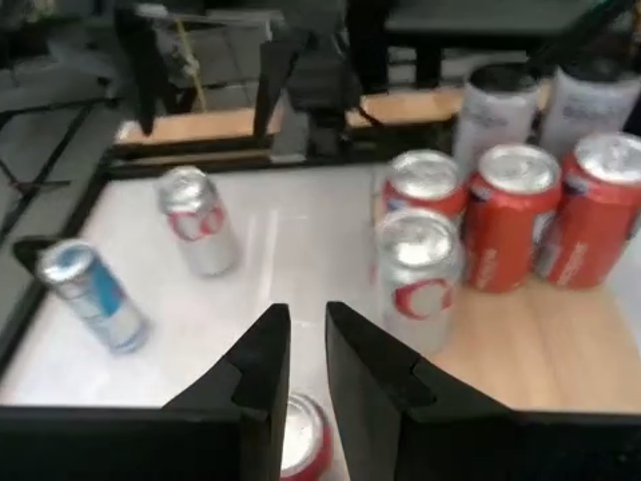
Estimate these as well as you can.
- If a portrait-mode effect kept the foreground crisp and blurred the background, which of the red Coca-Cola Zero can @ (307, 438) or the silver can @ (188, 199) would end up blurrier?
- The silver can.
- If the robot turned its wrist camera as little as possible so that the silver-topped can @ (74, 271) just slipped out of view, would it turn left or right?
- Right.
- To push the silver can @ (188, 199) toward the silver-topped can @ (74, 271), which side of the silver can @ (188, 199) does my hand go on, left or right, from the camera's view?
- Right.
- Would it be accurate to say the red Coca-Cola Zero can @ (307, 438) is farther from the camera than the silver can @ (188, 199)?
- No.
